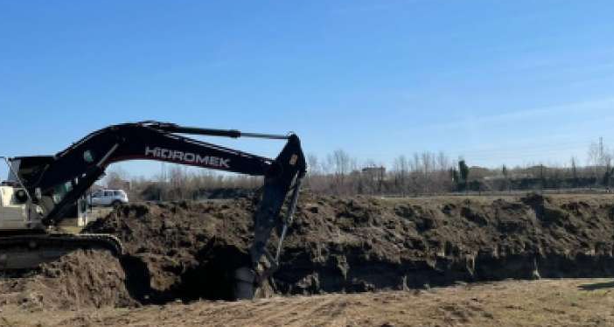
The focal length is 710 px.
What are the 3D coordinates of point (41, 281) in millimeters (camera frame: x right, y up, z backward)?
(-4512, -2011, -12325)

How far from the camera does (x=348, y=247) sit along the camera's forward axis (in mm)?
16202

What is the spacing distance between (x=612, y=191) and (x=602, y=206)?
19.7 meters

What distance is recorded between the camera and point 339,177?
5671 cm

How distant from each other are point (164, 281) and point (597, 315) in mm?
8300

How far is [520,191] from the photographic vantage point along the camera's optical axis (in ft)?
156

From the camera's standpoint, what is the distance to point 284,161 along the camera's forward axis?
13.7m

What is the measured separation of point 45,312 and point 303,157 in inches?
210

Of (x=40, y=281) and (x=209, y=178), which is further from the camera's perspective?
(x=209, y=178)

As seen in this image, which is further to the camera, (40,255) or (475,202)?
(475,202)

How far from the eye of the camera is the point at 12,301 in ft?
37.3

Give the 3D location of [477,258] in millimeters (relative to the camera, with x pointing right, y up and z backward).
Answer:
(4108, -2279, -16798)

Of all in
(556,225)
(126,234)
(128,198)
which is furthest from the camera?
(128,198)

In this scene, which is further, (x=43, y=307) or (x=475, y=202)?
(x=475, y=202)

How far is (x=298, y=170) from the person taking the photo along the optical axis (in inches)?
540

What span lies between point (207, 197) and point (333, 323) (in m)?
40.5

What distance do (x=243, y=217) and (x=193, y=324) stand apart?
22.9 ft

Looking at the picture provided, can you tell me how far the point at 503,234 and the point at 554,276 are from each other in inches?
62.2

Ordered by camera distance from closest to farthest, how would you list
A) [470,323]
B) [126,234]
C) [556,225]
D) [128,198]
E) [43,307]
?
[470,323]
[43,307]
[126,234]
[556,225]
[128,198]

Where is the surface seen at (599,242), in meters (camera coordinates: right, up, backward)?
(7.42, -2.01, -17.58)

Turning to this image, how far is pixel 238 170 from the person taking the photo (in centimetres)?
1374

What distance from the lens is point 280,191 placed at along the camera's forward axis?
13.7 meters

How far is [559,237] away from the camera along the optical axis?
1765cm
